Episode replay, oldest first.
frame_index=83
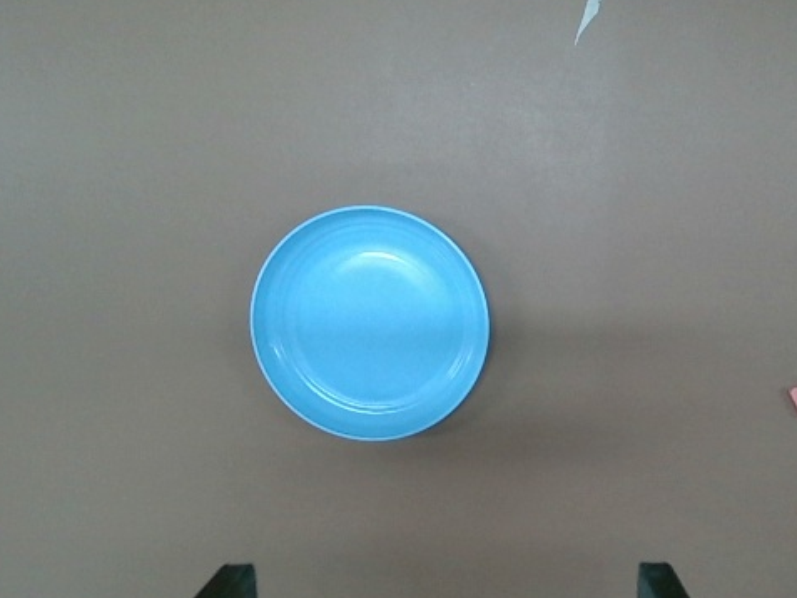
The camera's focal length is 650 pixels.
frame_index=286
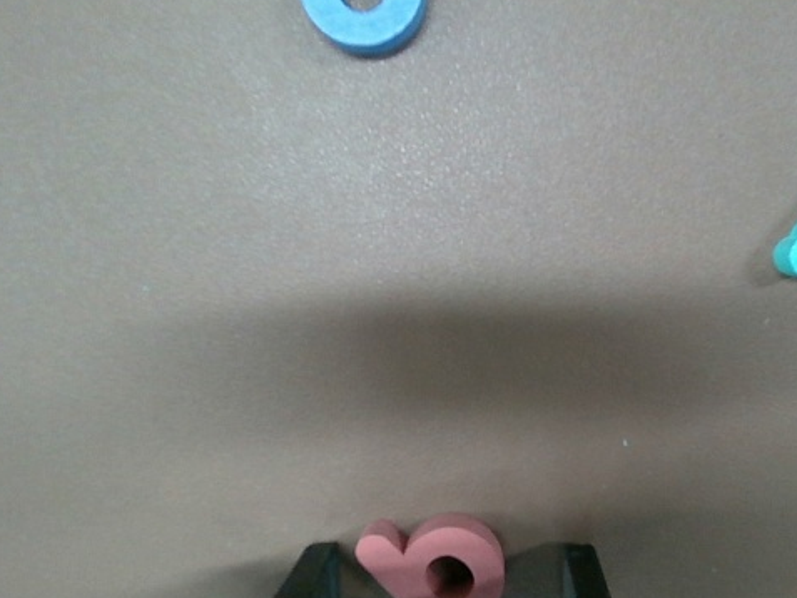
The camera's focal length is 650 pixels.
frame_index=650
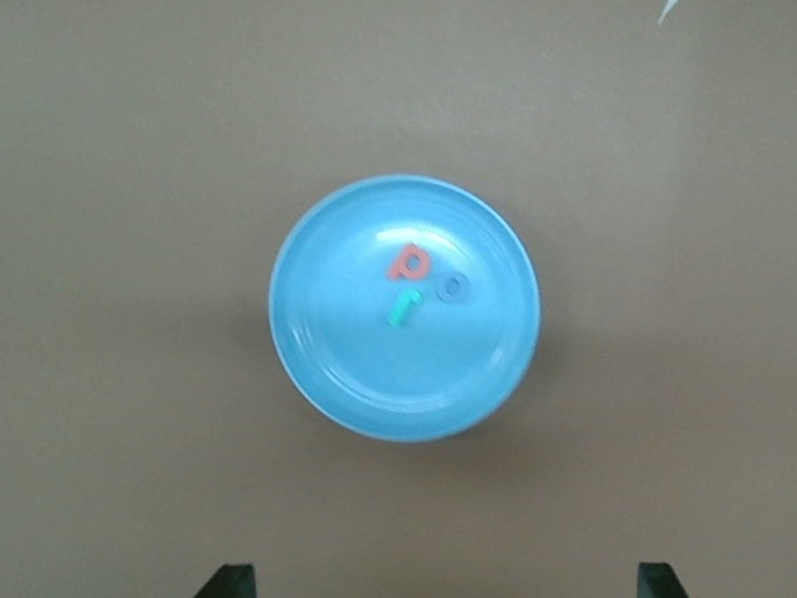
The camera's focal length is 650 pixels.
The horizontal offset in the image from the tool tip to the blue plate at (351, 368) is 9.6cm to the left.
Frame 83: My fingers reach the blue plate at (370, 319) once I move 9.2cm to the left, 3.9cm up and 39.1cm forward.
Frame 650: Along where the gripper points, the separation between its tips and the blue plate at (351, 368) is 33.6cm.
